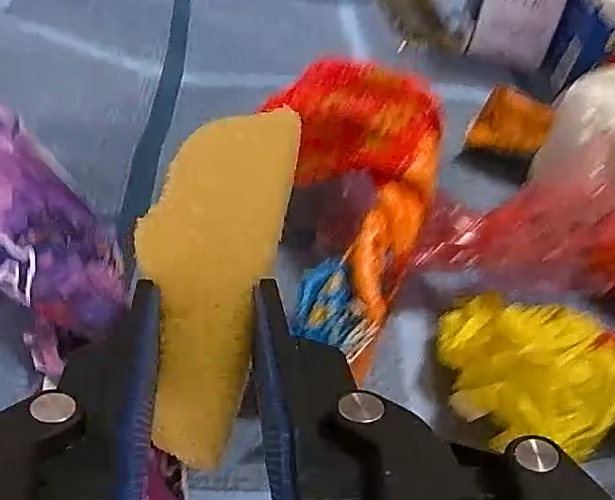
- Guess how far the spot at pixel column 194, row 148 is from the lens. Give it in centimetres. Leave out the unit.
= 13.3
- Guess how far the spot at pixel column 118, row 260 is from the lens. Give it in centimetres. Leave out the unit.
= 17.5
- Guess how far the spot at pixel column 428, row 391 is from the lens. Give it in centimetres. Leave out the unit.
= 19.1
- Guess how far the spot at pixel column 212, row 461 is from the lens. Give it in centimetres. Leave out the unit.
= 11.8
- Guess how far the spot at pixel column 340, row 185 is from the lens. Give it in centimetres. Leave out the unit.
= 19.9
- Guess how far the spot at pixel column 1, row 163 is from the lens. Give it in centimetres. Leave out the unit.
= 16.8
